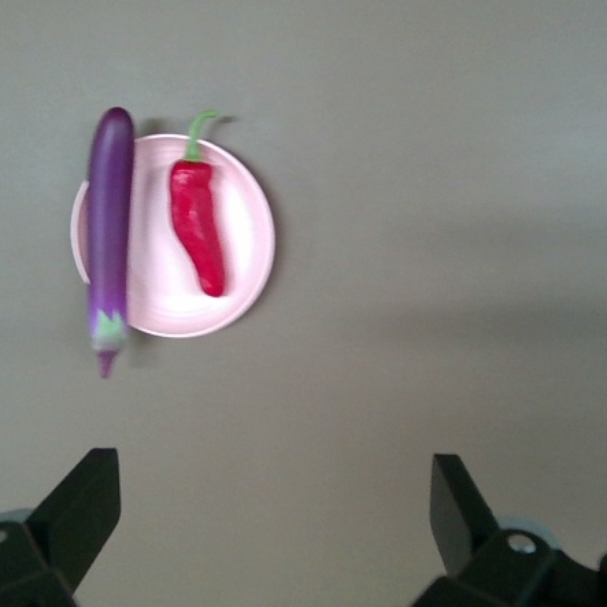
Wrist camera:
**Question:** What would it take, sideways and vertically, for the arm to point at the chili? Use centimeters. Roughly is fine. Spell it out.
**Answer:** nine centimetres left / eight centimetres up

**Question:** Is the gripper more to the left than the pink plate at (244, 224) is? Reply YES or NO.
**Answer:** NO

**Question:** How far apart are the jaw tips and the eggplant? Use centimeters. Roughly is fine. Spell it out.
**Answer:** thirty-seven centimetres

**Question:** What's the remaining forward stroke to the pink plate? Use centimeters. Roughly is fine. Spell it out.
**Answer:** thirty-seven centimetres

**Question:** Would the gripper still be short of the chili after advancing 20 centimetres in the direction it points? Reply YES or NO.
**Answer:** YES

